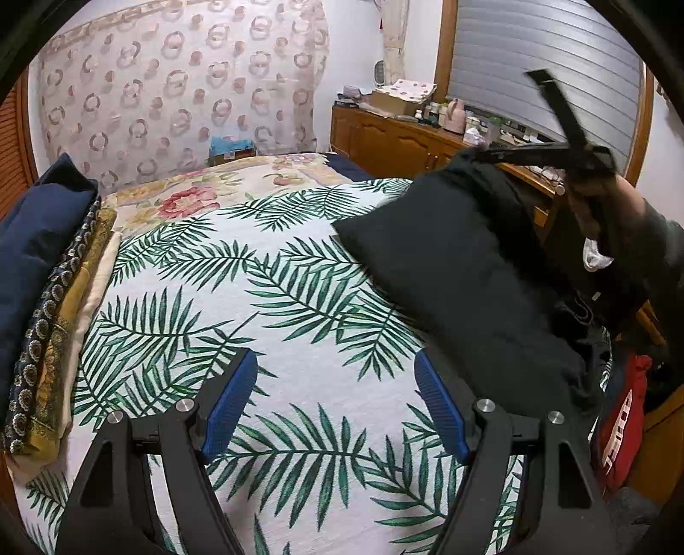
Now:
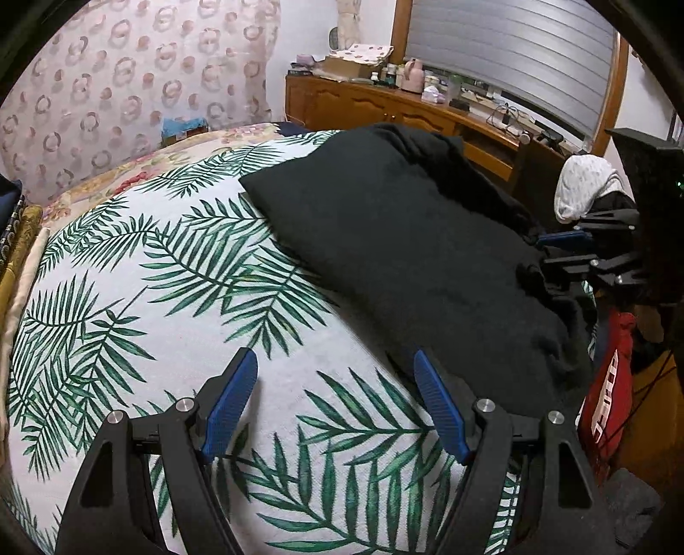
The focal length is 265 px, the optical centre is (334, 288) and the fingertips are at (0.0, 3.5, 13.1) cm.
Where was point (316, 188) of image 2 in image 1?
[407, 244]
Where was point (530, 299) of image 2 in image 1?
[560, 344]
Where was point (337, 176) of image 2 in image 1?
[422, 235]
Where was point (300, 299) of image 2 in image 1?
[399, 336]
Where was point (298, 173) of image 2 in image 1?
[389, 227]
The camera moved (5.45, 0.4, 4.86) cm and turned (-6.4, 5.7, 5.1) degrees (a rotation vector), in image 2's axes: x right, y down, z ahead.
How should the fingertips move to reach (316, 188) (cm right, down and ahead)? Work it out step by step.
In image 1: (407, 244)
Lens distortion: small
With the camera's turn undone = (407, 244) rotated by (6.4, -5.7, -5.1) degrees = (375, 209)
Shift in x = 375 − 316 = 59 px
Pixels from centre = 375 − 334 = 41 px
Depth = (focal length × move right − pixels from centre × move ahead) ÷ shift = (265 × 5.45 − 41 × 4.86) ÷ 59 = (1444.25 − 199.26) ÷ 59 = 1244.99 ÷ 59 = 21.1 cm
Right of the camera ≈ -1.5 cm
Down from the camera ≈ -8.3 cm
From the fingertips = (right, down, depth) − fingertips = (-1.5, -8.3, 21.1) − (0.0, 3.5, 13.1) = (-1.5, -11.8, 8.0) cm
If I closed now, would that point be between the fingertips? no
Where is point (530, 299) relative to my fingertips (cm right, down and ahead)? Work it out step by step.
In image 1: (560, 344)
Lens distortion: too large to triangulate
Depth by eye ≈ 17.7 cm
Right of the camera ≈ 16.4 cm
Down from the camera ≈ 1.0 cm
From the fingertips = (right, down, depth) − fingertips = (16.4, 1.0, 17.7) − (0.0, 3.5, 13.1) = (16.4, -2.5, 4.6) cm
If I closed now, would that point be between the fingertips? no
